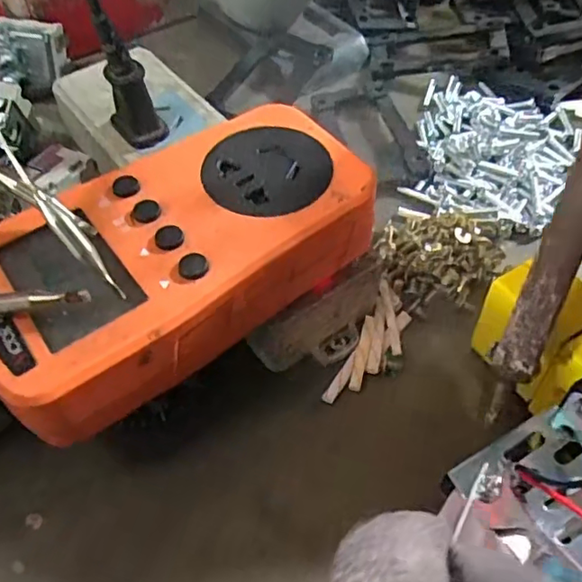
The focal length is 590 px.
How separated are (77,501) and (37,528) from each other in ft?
0.046

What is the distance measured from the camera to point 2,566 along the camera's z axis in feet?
0.587

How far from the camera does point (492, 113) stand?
30.4 cm

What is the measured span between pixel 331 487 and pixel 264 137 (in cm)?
11.9

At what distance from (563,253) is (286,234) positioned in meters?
0.078

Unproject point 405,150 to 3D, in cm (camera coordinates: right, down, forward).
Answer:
(5.7, -7.0, 29.2)

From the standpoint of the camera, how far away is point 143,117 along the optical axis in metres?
0.246

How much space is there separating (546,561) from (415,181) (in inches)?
6.92

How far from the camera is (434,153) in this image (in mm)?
292

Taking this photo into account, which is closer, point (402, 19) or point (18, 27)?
point (18, 27)

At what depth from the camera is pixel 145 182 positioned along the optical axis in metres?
0.186

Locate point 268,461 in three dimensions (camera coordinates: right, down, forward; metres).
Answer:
(-0.007, 0.057, 0.197)

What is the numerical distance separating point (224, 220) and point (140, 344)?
4.7cm

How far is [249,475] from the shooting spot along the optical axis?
7.65 inches

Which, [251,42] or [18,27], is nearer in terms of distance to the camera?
[18,27]

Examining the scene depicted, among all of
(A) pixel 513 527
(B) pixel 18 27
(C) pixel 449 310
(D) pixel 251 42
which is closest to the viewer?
(A) pixel 513 527

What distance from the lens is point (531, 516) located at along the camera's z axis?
0.163 metres

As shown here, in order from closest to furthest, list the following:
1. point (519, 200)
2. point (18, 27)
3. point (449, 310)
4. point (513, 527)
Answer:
1. point (513, 527)
2. point (449, 310)
3. point (519, 200)
4. point (18, 27)

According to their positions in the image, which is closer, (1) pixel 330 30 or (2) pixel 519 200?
(2) pixel 519 200

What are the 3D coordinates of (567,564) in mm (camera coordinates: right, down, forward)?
(73, 73, 156)

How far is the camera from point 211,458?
197mm

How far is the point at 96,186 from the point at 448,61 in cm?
22.9

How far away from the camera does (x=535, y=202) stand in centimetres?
27.1
